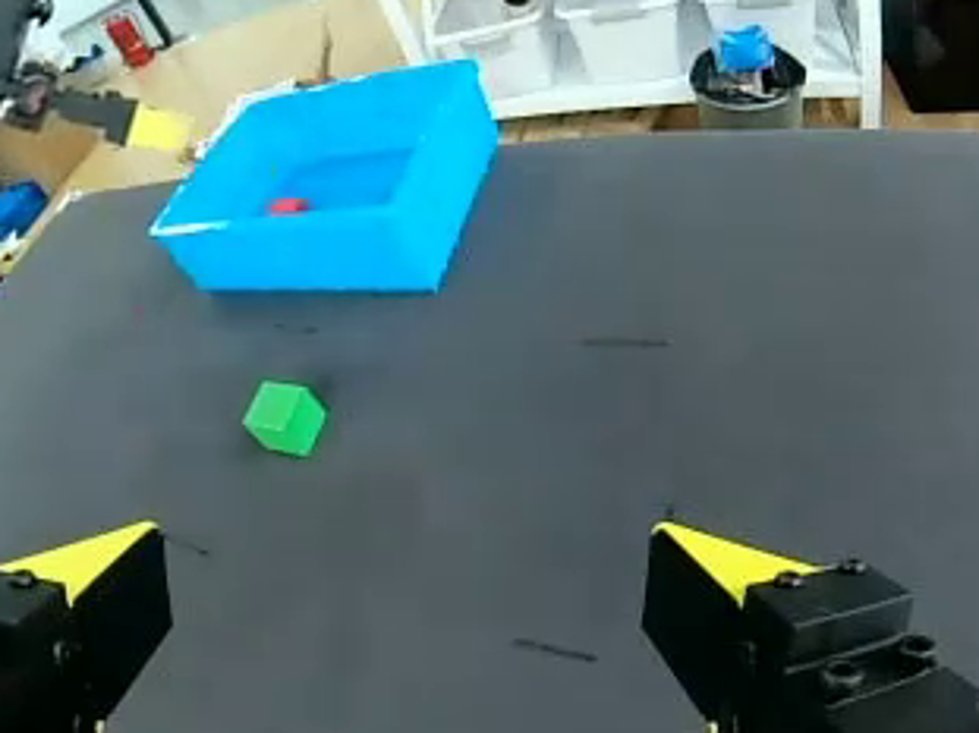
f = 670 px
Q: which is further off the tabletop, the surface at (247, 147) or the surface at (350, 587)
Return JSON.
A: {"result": "surface at (247, 147)"}
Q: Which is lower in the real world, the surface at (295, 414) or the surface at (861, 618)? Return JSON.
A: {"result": "surface at (295, 414)"}
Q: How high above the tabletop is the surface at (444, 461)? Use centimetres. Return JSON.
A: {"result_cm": 0.0}
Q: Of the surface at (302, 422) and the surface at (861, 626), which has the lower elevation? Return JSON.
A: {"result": "surface at (302, 422)"}
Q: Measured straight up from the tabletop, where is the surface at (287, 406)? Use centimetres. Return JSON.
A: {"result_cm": 2.6}
